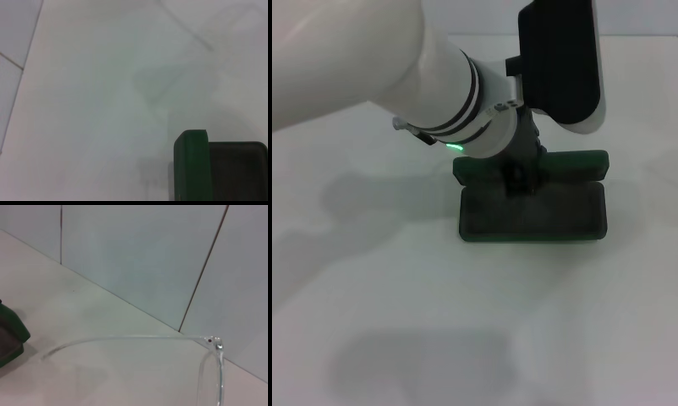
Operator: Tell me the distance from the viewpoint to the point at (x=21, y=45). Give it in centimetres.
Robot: Around 46.0 cm
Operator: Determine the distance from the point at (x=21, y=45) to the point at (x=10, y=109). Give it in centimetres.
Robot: Around 11.8 cm
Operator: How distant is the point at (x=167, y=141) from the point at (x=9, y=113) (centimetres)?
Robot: Around 27.0 cm
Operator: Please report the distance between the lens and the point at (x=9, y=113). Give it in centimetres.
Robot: Around 42.1 cm
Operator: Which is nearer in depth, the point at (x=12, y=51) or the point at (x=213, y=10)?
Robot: The point at (x=213, y=10)
